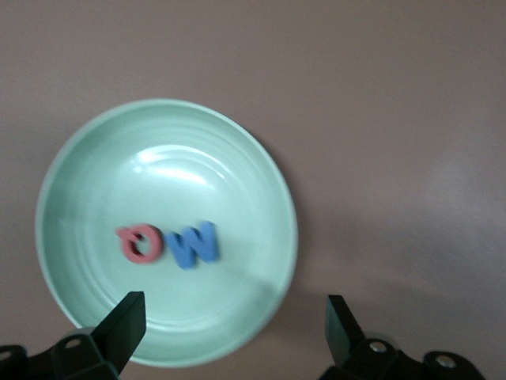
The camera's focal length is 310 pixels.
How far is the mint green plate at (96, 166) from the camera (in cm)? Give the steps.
Real size ≈ 20.3 cm
Opposite edges: (54, 161), (281, 302)
Apparent size = √((281 - 54)² + (302 - 161)²) = 267 px
Depth = focal length × real size / apparent size = 310 × 20.3 / 267 = 23.6 cm
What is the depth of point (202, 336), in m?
0.238
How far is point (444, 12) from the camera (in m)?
0.232
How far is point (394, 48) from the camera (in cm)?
23.5
